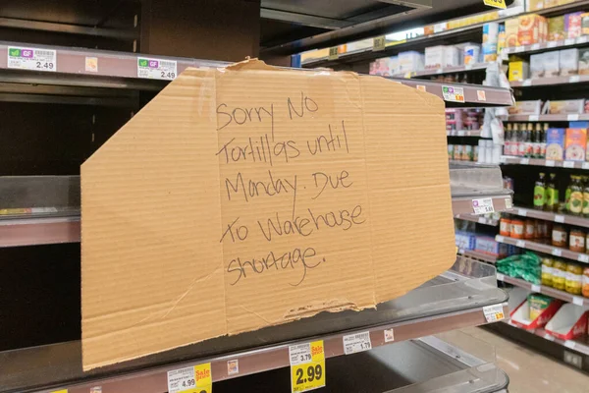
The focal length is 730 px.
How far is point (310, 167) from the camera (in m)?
2.099
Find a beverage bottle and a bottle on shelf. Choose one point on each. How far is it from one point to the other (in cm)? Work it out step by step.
Beverage bottle: at (552, 194), depth: about 394.7 cm
Bottle on shelf: at (540, 192), depth: about 396.5 cm
Offset across the image: about 5.9 cm
Depth offset = 396.5 - 394.7 = 1.8 cm
Total distance = sqrt(offset across the image^2 + depth offset^2) = sqrt(5.9^2 + 1.8^2) = 6.2 cm
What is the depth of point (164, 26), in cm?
237.8
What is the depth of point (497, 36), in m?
4.093
